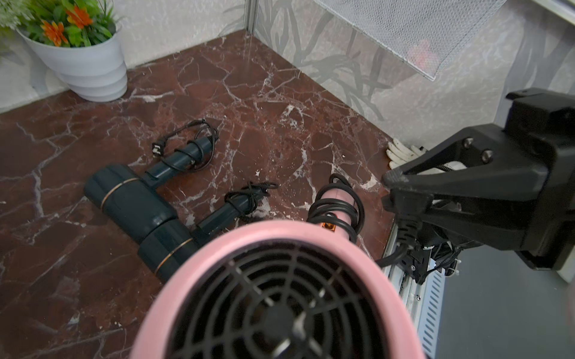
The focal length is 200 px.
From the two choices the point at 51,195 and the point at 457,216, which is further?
the point at 51,195

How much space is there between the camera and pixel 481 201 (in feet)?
0.450

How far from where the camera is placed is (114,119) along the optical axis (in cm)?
40.5

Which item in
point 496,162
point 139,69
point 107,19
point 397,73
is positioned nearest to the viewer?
point 496,162

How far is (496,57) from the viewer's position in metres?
0.454

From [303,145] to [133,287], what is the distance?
0.415 m

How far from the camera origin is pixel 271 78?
2.023ft

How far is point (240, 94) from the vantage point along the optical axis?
54.3 cm

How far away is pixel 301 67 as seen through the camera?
738mm

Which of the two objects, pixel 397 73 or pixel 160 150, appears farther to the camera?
pixel 397 73

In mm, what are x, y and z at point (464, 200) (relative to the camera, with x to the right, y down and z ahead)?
(125, 14, 140)

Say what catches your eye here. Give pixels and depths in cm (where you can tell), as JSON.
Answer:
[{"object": "pink hair dryer", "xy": [280, 236]}, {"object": "wire basket", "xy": [404, 28]}, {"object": "dark hair dryer", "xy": [131, 199], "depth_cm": 28.5}]

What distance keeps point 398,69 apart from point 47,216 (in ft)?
2.657

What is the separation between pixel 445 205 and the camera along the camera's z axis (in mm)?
148

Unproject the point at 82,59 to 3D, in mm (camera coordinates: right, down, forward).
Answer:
(-338, -185, 332)

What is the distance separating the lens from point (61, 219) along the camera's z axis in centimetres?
30.2

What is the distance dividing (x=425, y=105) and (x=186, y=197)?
671 mm

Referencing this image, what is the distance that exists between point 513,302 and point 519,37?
543mm
